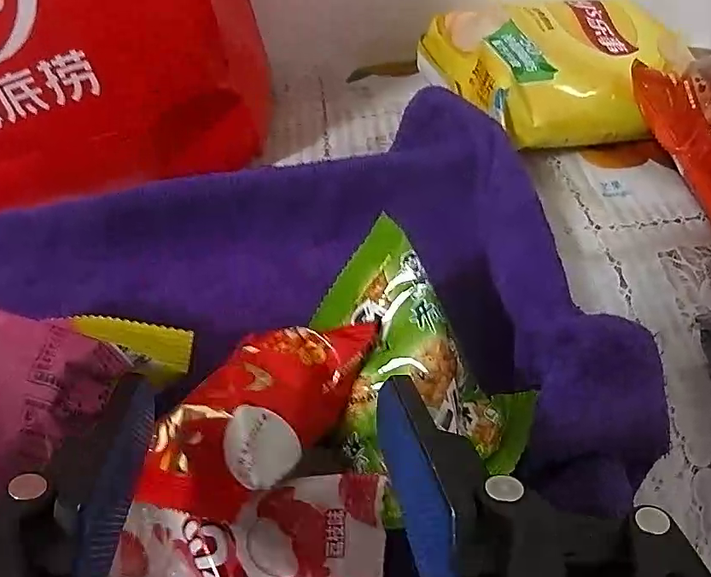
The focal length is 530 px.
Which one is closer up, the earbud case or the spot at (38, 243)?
No earbud case visible
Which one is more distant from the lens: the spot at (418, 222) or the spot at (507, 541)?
spot at (418, 222)
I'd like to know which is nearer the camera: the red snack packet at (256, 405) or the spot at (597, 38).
red snack packet at (256, 405)
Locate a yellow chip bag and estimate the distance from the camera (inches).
(546, 64), 9.2 inches
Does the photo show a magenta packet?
Yep
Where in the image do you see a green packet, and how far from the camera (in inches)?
(418, 346), 5.5 inches
